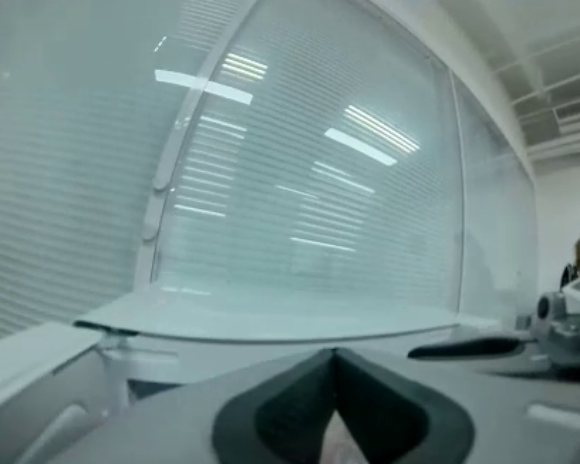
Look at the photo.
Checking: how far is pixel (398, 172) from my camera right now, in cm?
about 74.6 cm
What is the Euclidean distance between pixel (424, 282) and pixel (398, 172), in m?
about 0.454 m
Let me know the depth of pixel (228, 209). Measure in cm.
about 50.1 cm
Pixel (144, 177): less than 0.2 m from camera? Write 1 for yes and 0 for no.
0
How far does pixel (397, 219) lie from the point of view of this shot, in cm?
about 71.5 cm
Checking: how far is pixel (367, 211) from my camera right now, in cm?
about 66.4 cm
